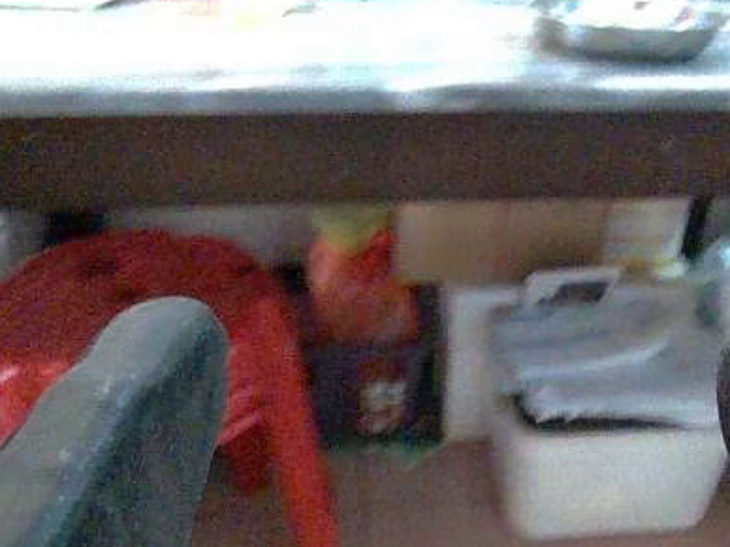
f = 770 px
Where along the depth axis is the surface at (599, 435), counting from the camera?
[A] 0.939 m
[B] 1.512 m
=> A
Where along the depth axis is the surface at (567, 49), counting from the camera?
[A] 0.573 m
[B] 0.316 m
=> A
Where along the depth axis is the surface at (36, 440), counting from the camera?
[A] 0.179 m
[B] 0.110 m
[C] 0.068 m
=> C
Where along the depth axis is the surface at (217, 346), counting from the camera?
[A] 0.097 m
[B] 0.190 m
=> A
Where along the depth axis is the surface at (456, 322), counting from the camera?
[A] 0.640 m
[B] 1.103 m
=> B
